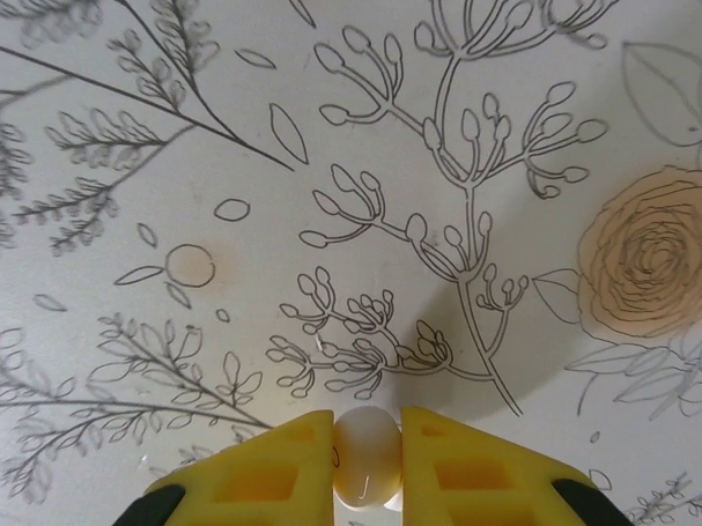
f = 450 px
Question: How far back from the lens is the spot at pixel (x=135, y=134)? No need to be exact.
Answer: 78 millimetres.

Question: I'd like the distance from the camera to the small white earbud located at (x=367, y=452). No need to be exact.
Answer: Depth: 88 millimetres.

Question: What distance separates the spot at pixel (x=224, y=140) from the spot at pixel (x=427, y=454)? No need to be exact.
Answer: I get 62 millimetres.

Question: Quick check: how far is the small white earbud located at (x=367, y=452) from the spot at pixel (x=589, y=406)? No need to be exact.
Answer: They're about 57 millimetres apart.

Question: Tell me the distance from the viewpoint to the spot at pixel (x=186, y=377). No need to be exact.
Answer: Its depth is about 95 millimetres.

Question: Of the two, the spot at pixel (x=224, y=140) and the spot at pixel (x=589, y=406), which is closest to the camera?
Answer: Pretty sure it's the spot at pixel (x=224, y=140).

